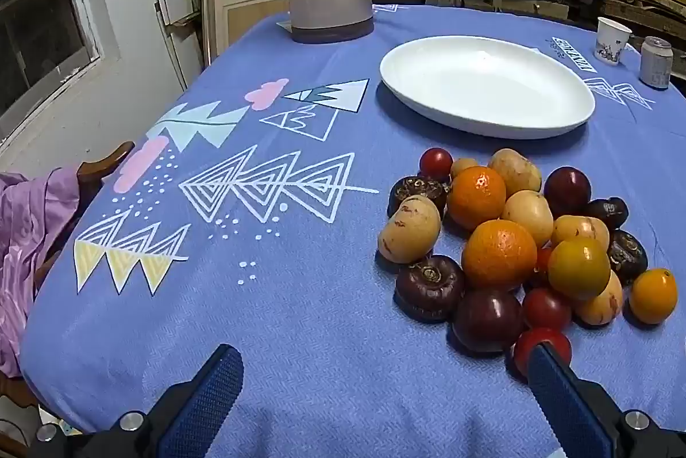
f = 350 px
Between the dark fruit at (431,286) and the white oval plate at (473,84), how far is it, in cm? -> about 31 centimetres
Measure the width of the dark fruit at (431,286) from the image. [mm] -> about 41 millimetres
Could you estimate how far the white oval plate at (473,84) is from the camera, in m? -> about 0.41 metres
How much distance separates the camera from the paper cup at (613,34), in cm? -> about 48 centimetres
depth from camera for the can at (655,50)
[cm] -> about 42 centimetres
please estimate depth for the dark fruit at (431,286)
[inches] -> about 8 inches
